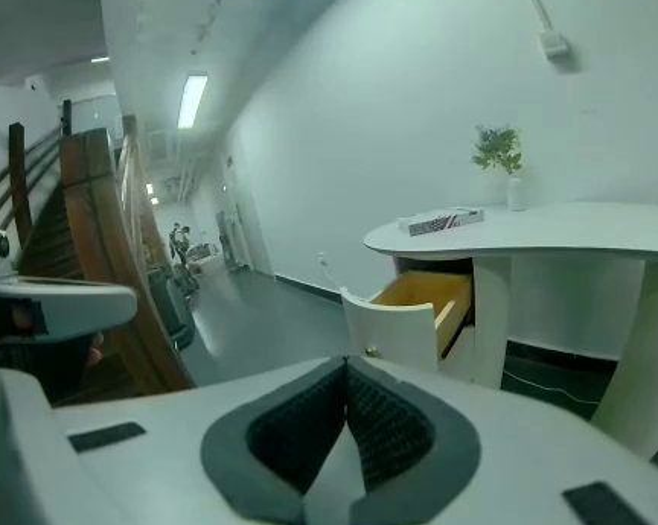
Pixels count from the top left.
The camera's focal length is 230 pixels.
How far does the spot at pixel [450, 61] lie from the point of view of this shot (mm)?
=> About 696mm
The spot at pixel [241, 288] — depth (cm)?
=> About 308.3cm
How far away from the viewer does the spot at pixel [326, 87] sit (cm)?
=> About 127.5cm
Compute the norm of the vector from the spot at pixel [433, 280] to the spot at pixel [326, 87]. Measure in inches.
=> About 55.0in
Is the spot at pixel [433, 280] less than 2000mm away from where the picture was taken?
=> Yes
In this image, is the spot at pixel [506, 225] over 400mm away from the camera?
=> Yes
